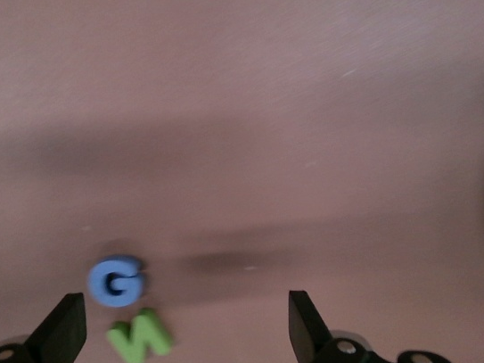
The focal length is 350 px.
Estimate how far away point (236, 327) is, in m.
0.219
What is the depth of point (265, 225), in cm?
20.4
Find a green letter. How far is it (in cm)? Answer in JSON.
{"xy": [149, 333], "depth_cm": 21.5}
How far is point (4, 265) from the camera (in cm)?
21.6
